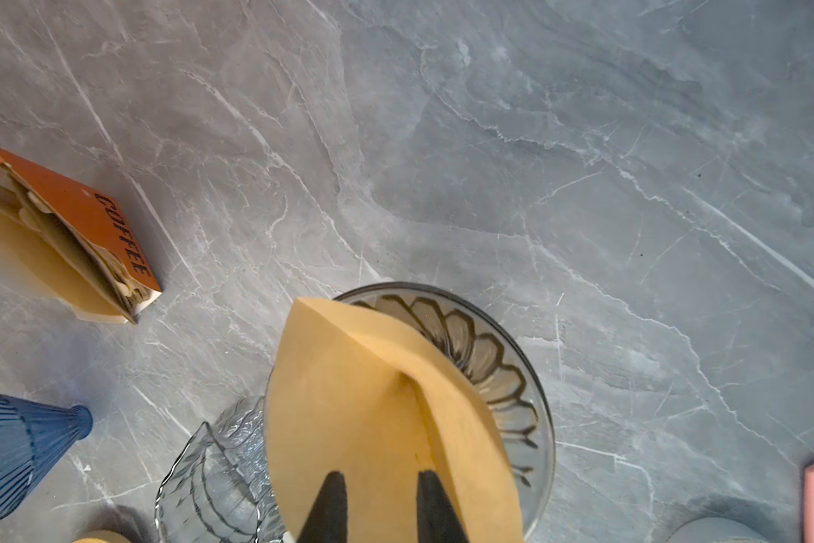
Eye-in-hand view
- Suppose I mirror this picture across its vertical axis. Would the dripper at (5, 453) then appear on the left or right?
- Right
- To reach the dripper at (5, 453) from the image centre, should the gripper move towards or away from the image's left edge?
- Towards
